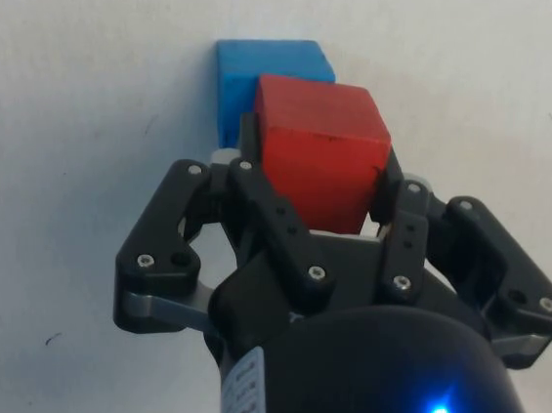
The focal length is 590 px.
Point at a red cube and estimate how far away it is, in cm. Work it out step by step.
Pixel: (324, 134)
Edges: (263, 148), (385, 165)
Span in the image = √((385 - 263)² + (165 - 148)²) = 123 px
Actual span ≈ 4.4 cm
Distance = focal length · actual span / span in the image = 590 · 4.4 / 123 = 21.1 cm
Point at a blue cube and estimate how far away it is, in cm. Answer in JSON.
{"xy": [244, 60], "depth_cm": 27.2}
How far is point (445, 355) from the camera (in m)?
0.113
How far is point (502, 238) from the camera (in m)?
0.179
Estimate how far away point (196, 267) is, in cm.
15.1
